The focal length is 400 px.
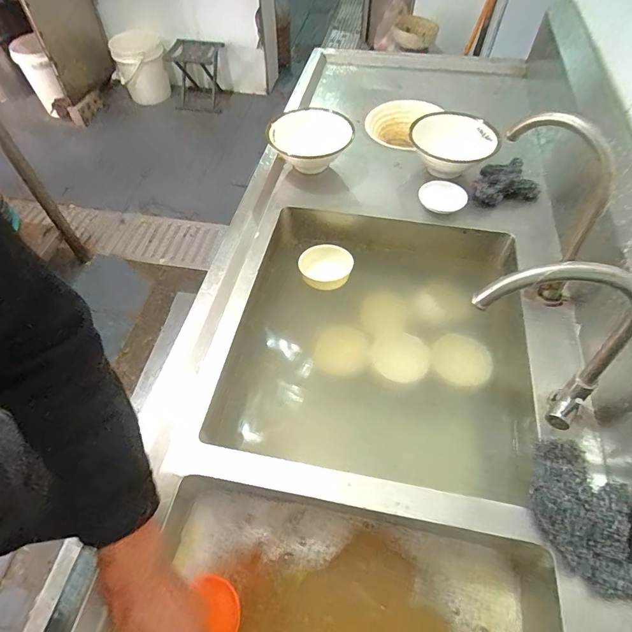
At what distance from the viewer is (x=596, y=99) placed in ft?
2.576

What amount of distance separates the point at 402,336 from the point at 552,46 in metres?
0.884

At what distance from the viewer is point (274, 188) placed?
35.21 inches

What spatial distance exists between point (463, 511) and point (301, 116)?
83.4 cm

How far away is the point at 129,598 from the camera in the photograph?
14.27 inches

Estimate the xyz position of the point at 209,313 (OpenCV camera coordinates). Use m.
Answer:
(-0.188, -0.005, 0.704)

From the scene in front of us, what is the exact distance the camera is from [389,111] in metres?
1.048

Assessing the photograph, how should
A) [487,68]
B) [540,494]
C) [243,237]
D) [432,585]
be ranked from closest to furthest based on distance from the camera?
[540,494]
[432,585]
[243,237]
[487,68]

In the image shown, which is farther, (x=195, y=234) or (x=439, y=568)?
(x=195, y=234)

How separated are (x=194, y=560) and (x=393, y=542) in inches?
11.10

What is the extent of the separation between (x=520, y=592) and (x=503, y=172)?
2.408 ft

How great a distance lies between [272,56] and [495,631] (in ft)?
9.113

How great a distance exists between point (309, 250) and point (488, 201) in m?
0.391

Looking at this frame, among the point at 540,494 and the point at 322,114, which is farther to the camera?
the point at 322,114

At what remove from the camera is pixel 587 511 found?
0.456m

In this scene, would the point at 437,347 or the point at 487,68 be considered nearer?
the point at 437,347

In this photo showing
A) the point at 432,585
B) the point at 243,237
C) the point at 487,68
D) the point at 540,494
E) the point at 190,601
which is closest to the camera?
the point at 190,601

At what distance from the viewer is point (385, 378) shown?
781mm

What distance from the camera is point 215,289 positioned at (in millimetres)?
703

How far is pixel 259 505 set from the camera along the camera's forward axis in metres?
0.588

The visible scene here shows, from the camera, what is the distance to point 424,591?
0.549 meters

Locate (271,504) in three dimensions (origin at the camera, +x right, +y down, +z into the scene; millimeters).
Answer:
(-65, 279, 588)

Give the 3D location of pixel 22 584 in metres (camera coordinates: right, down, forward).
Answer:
(-0.851, 0.779, 1.155)
